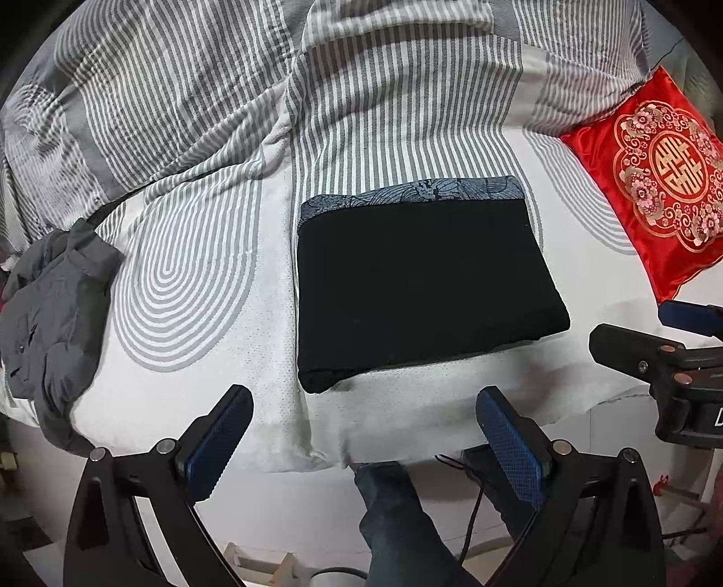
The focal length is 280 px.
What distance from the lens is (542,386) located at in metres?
0.310

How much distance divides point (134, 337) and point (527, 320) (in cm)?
52.7

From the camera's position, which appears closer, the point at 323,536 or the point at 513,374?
the point at 513,374

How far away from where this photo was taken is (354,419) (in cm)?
32.2

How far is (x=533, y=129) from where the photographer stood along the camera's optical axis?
40.3 centimetres

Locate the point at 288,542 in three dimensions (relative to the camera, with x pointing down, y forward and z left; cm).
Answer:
(84.8, 72.6, 27.1)

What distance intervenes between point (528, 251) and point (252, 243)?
36.0 centimetres

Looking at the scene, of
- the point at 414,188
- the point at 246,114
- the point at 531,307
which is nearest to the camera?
the point at 531,307

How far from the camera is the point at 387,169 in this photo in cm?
39.2

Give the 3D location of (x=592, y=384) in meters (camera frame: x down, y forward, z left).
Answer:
(0.116, 0.308, -0.347)

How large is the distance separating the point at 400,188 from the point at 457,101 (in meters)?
0.245

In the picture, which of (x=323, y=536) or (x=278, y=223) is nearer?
(x=278, y=223)

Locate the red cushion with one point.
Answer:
[651,181]

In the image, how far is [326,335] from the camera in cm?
26.0

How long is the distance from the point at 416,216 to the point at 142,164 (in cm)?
50.5

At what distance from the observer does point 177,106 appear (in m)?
0.281

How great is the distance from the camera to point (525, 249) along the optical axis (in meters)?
0.260

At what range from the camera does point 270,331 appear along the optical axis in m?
0.343
